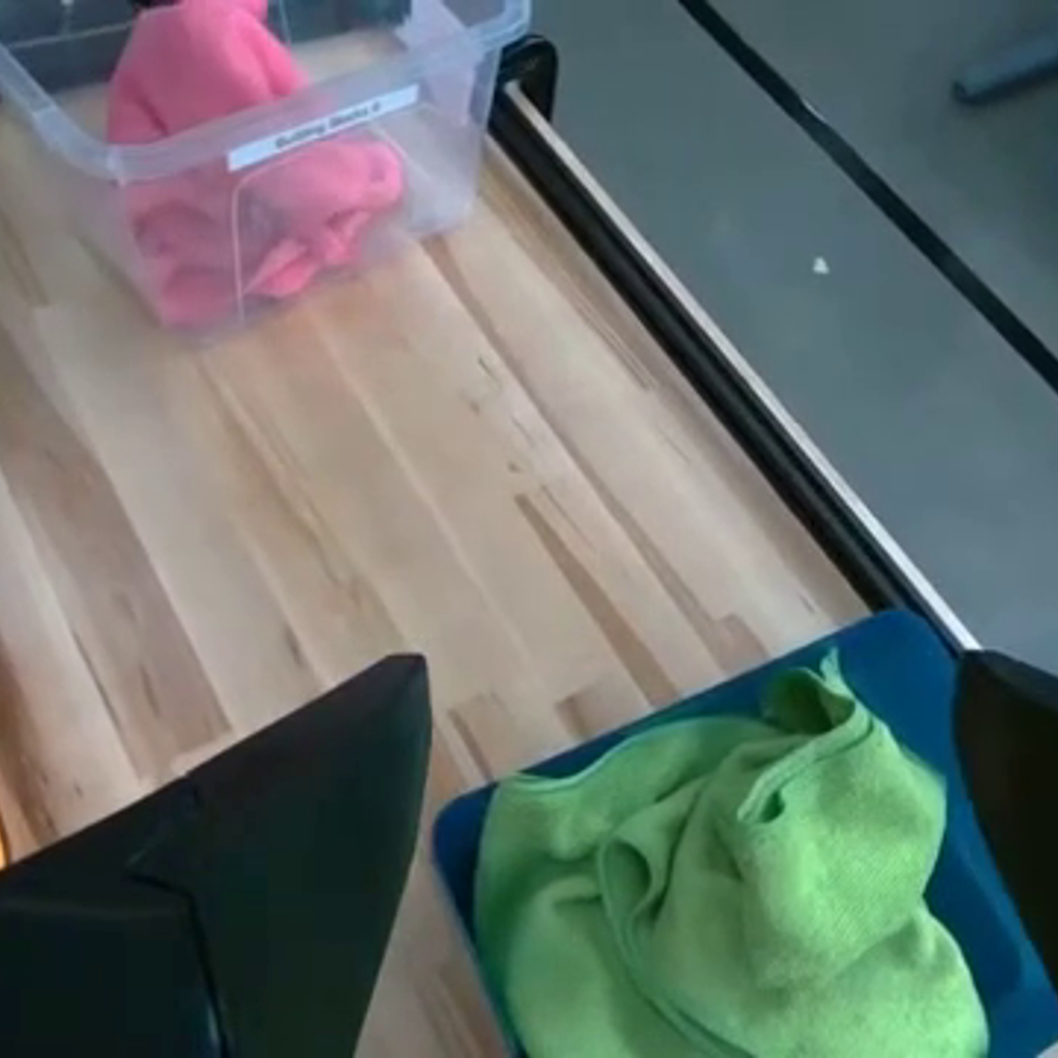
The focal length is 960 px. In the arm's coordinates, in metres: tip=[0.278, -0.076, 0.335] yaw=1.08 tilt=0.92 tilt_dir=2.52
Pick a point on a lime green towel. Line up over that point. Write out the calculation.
Lime green towel: at (703, 924)
Spot straight below the gripper: (510, 983)
Gap right in the picture ~ 0.069 m
Gap up in the picture ~ 0.020 m
Picture right, in the arm's axes = (cos(yaw), sin(yaw)) = (cos(1.08), sin(1.08)) = (0.471, 0.882)
Picture up, in the arm's axes = (-sin(yaw), cos(yaw)) = (-0.882, 0.471)
Move = gap right * picture right + gap up * picture up = 0.069 * (0.471, 0.882) + 0.020 * (-0.882, 0.471) = (0.015, 0.070) m
New position = tip + move = (0.278, -0.076) + (0.015, 0.070) = (0.293, -0.006) m
Length of the move = sqrt(0.015**2 + 0.070**2) = 0.072 m
Lined up before moving (within 0.02 m)? 0.072 >= 0.02, so no
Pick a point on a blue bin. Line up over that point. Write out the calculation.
Blue bin: at (894, 656)
Spot straight below the gripper: (510, 983)
Gap right in the picture ~ 0.174 m
Gap up in the picture ~ 0.146 m
Picture right, in the arm's axes = (cos(yaw), sin(yaw)) = (cos(1.08), sin(1.08)) = (0.471, 0.882)
Picture up, in the arm's axes = (-sin(yaw), cos(yaw)) = (-0.882, 0.471)
Move = gap right * picture right + gap up * picture up = 0.174 * (0.471, 0.882) + 0.146 * (-0.882, 0.471) = (-0.047, 0.222) m
New position = tip + move = (0.278, -0.076) + (-0.047, 0.222) = (0.231, 0.146) m
Length of the move = sqrt((-0.047)**2 + 0.222**2) = 0.227 m
Lined up before moving (within 0.02 m)? 0.227 >= 0.02, so no
